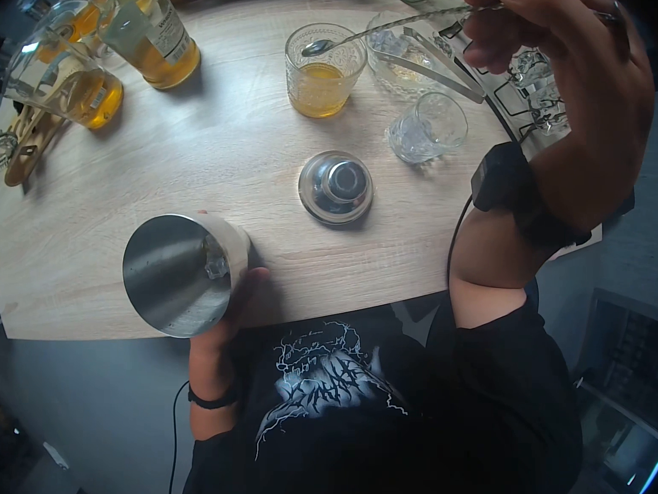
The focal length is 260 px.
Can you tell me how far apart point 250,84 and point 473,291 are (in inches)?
14.70

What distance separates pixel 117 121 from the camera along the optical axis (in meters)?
0.25

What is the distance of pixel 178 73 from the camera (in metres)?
0.25

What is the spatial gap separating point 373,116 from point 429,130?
77 millimetres

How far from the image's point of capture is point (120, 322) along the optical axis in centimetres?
28.1

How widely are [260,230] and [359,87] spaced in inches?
9.03

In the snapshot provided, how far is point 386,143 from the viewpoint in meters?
0.32

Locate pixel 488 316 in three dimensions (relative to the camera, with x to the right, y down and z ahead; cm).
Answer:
(16.8, 7.0, 23.0)

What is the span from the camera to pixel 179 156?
27.8cm

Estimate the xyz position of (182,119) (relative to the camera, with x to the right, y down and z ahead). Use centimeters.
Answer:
(-18.9, -16.9, 27.3)

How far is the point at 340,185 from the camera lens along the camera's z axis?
0.23m

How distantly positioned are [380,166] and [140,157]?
32.0 centimetres

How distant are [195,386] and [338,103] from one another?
1.308 ft

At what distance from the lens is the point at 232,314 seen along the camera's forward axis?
0.811 feet

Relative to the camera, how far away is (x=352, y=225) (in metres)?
0.32

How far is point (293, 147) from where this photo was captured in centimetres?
29.9

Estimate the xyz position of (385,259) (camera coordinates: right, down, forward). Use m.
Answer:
(0.073, 0.015, 0.330)
